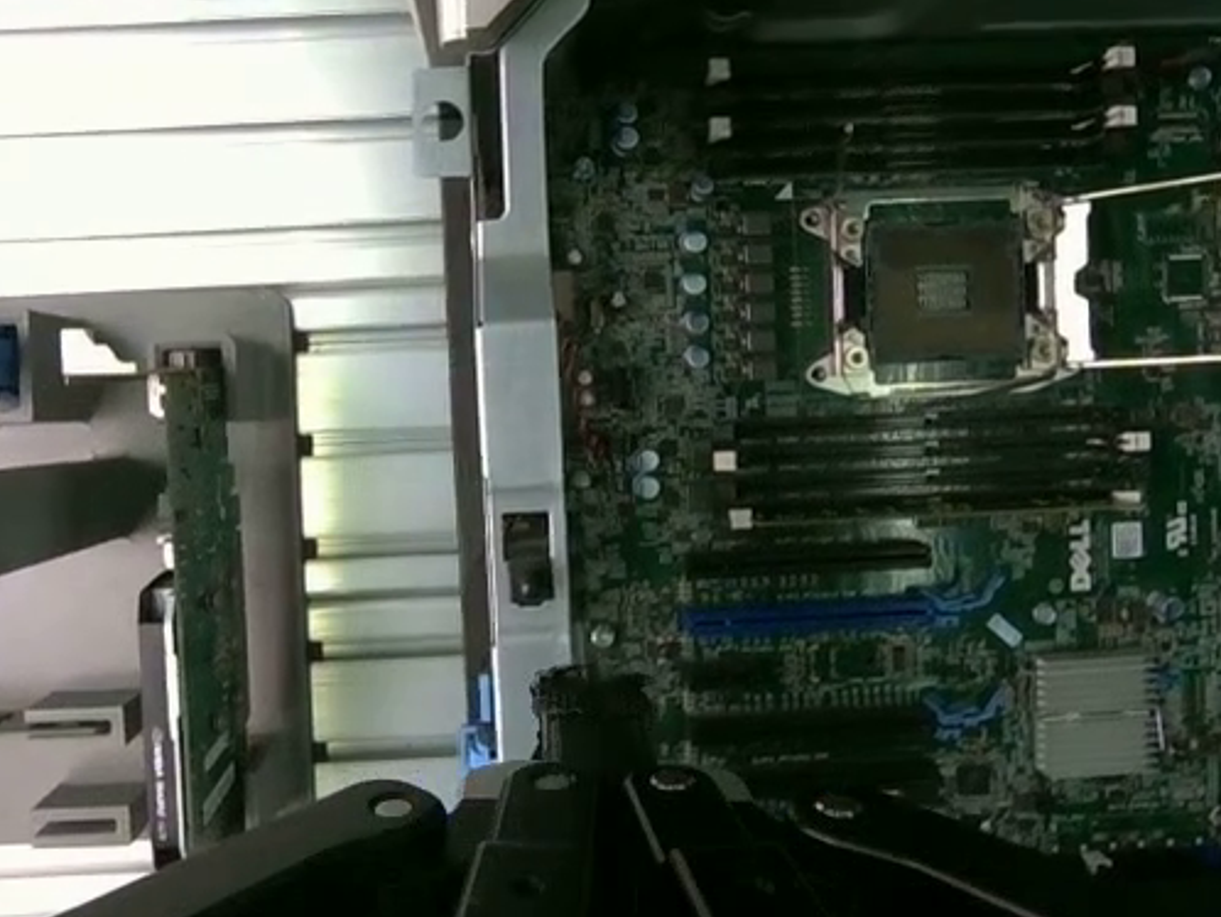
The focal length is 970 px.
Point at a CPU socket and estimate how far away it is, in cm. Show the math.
Pixel: (940, 270)
Edges: (835, 296), (1053, 286)
Size in the image = √((1053 - 835)² + (296 - 286)²) = 218 px
Actual size ≈ 7.8 cm
Distance from the camera = focal length × actual size / size in the image = 970 × 7.8 / 218 = 34.7 cm
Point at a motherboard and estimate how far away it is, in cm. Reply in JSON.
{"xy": [935, 329], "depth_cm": 35.0}
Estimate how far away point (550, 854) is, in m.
0.090
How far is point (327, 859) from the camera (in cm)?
9.1
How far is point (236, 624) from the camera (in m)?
0.341
